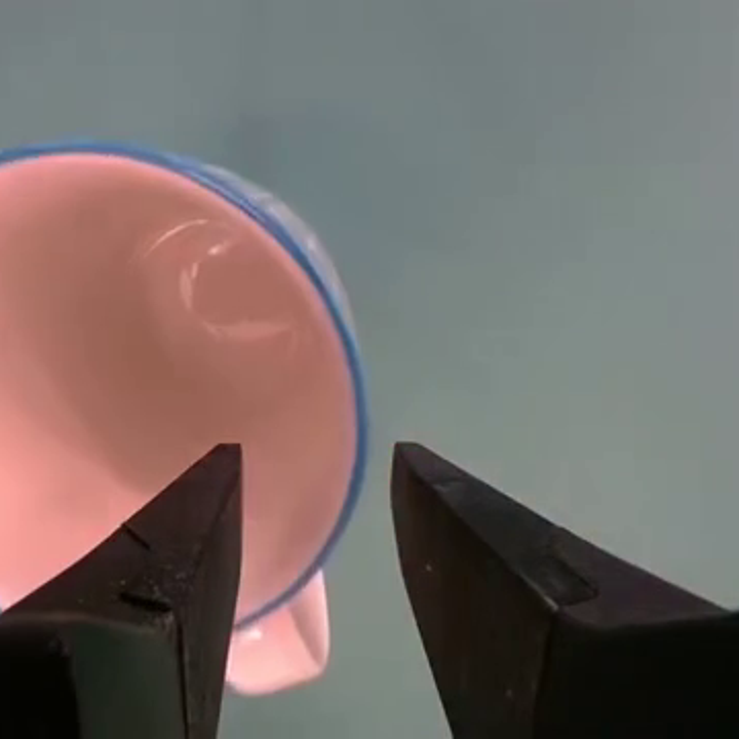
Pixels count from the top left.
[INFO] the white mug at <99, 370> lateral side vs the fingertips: left
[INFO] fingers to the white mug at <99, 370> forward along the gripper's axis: 41 mm
